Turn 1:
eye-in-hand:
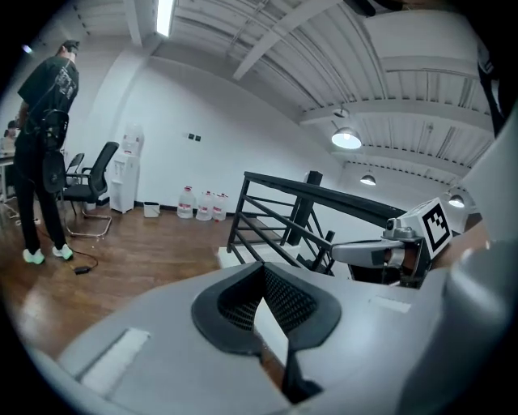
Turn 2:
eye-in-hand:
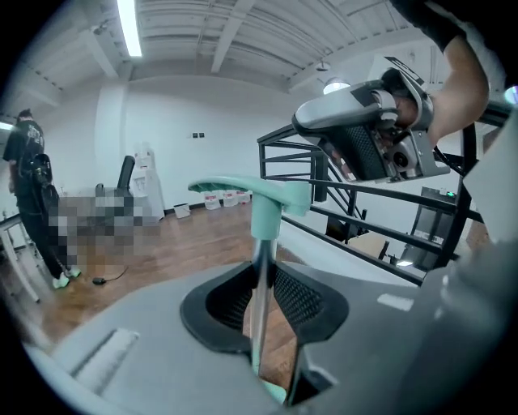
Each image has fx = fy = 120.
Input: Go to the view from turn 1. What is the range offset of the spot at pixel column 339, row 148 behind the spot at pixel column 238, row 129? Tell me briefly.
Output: That's about 162 cm.
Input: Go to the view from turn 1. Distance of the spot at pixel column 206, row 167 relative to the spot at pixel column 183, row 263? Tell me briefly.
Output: Straight line: 157 cm.
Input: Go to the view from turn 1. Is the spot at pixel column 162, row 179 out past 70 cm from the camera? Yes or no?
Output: Yes.
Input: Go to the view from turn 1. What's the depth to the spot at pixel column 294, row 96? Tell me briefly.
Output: It's 203 cm away.
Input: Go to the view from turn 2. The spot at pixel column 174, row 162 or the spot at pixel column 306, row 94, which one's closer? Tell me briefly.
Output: I'd say the spot at pixel column 174, row 162.
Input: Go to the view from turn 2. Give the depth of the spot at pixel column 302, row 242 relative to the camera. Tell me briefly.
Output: 86 cm.
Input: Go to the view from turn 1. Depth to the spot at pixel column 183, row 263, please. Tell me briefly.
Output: Looks like 94 cm.
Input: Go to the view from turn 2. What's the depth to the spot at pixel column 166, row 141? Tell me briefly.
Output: Roughly 157 cm.
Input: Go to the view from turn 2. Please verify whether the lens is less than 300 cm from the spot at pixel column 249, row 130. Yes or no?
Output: Yes.
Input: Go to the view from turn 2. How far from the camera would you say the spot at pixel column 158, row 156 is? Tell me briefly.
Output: Estimated at 156 cm.
